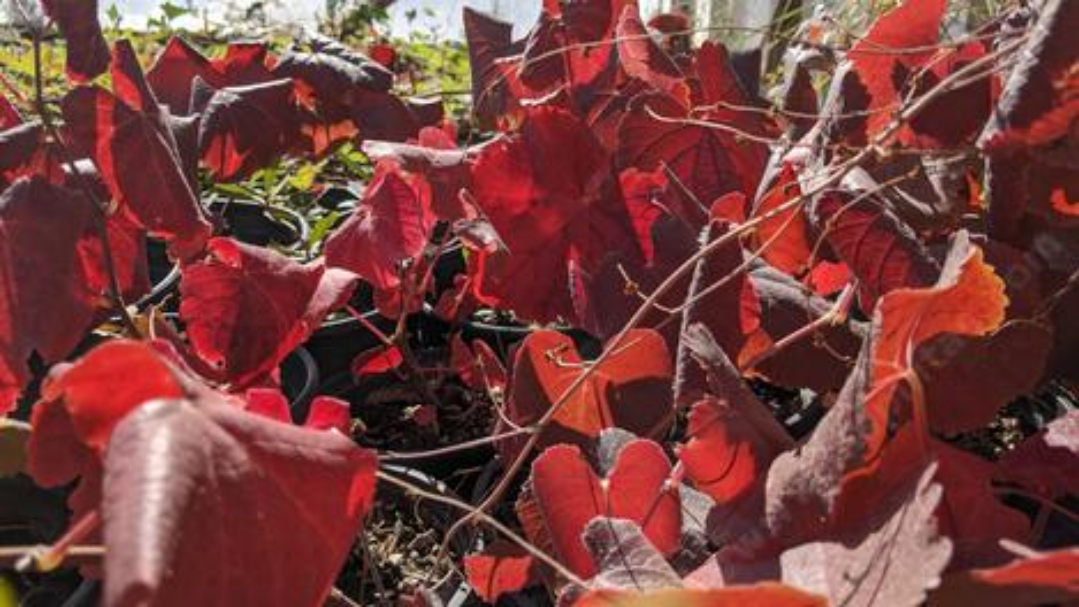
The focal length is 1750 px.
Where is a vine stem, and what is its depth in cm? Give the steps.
Pixel: (707, 251)
Edge pixels: (440, 550), (1020, 40)
Size in the image = sqrt((1020 - 440)**2 + (550 - 40)**2) = 772 px
Actual size ~ 38.5 cm
Depth = focal length * actual size / size in the image = 1750 * 38.5 / 772 = 87.3 cm
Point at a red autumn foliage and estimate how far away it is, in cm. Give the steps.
Pixel: (254, 306)
Edge pixels: (187, 325), (353, 281)
Size in the image = sqrt((353 - 187)**2 + (325 - 281)**2) = 172 px
Actual size ~ 9.5 cm
Depth = focal length * actual size / size in the image = 1750 * 9.5 / 172 = 96.7 cm
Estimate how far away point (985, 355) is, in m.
0.830
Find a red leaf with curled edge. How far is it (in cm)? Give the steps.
Pixel: (879, 392)
Edge pixels: (774, 532), (981, 251)
Size in the image = sqrt((981 - 774)**2 + (532 - 251)**2) = 349 px
Actual size ~ 14.8 cm
Depth = focal length * actual size / size in the image = 1750 * 14.8 / 349 = 74.2 cm
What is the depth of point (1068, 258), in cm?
91.7
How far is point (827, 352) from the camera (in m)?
0.937
